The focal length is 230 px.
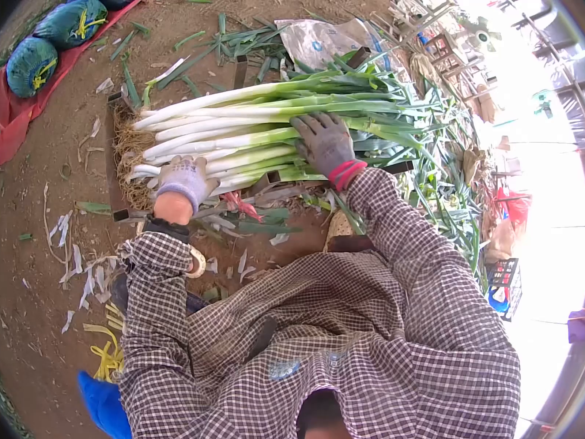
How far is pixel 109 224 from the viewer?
0.604m

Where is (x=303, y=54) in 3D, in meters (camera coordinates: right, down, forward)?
(0.058, -0.786, 0.858)

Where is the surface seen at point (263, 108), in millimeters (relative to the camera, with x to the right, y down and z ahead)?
(-60, -233, 429)

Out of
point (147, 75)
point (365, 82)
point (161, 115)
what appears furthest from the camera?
point (147, 75)

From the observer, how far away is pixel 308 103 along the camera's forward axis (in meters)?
0.433

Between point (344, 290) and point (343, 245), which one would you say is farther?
point (343, 245)

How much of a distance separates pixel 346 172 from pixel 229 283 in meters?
0.574

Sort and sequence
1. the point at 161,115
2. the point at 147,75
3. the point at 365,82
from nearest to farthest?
the point at 161,115 < the point at 365,82 < the point at 147,75

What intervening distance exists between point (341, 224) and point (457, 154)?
3.903 ft

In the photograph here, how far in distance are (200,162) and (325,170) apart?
0.225m

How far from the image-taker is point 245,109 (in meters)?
0.424

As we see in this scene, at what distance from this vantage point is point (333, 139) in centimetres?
39.4

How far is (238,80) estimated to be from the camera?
461 millimetres

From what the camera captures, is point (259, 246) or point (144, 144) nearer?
point (144, 144)

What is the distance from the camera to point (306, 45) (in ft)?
2.845

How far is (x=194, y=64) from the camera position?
0.721 m

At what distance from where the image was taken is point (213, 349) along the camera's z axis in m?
0.317

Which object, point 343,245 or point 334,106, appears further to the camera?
point 343,245

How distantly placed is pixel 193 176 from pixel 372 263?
0.459 m

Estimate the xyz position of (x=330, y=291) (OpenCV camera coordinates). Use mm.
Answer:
(104, 195, 579)

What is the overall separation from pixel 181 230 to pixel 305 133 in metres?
0.282

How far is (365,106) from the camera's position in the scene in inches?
16.01

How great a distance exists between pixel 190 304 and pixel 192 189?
19.0 cm
